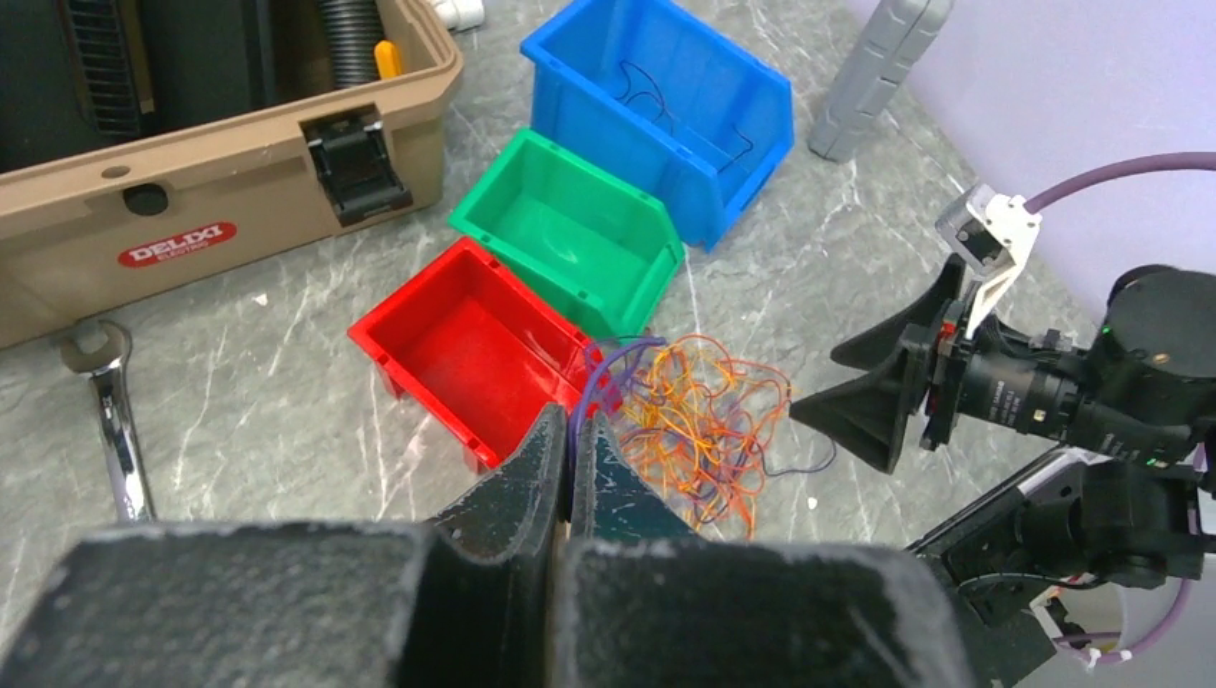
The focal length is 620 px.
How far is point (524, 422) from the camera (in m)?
0.519
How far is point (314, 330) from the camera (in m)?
0.516
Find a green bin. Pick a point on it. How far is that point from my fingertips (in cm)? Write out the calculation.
Where the fingertips would meet: at (581, 420), depth: about 14.9 cm
Green bin: at (580, 232), depth: about 59.9 cm
Ahead = object depth - fingertip depth = 59.9 - 14.9 = 45.0 cm
Right of the fingertips: about -1.9 cm
Down from the fingertips: about -12.8 cm
Distance = sqrt(ahead^2 + right^2 + down^2) = sqrt(45.0^2 + (-1.9)^2 + (-12.8)^2) = 46.8 cm
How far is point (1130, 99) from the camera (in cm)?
61.6
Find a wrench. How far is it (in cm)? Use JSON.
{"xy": [99, 364], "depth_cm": 46.8}
